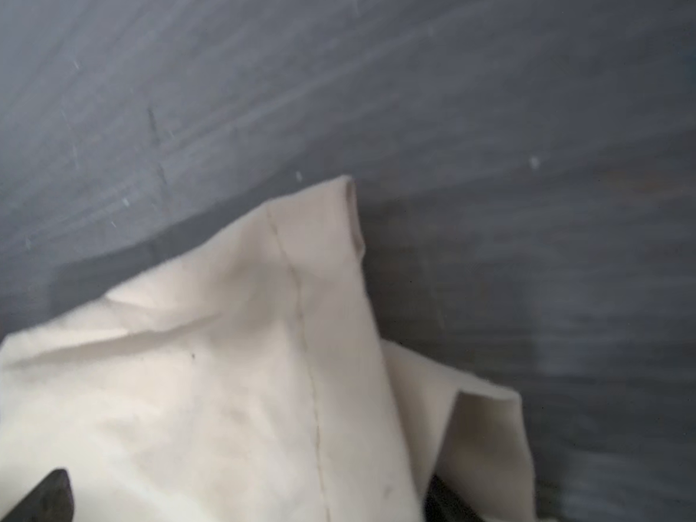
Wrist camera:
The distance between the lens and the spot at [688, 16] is 7.5 centimetres.
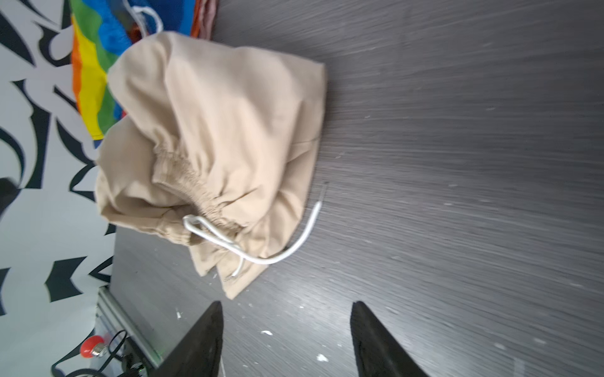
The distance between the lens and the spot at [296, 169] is 24.6 centimetres.
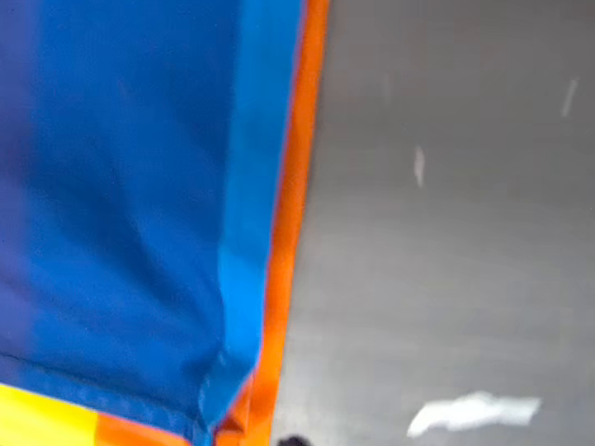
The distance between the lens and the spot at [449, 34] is 18.3 centimetres.
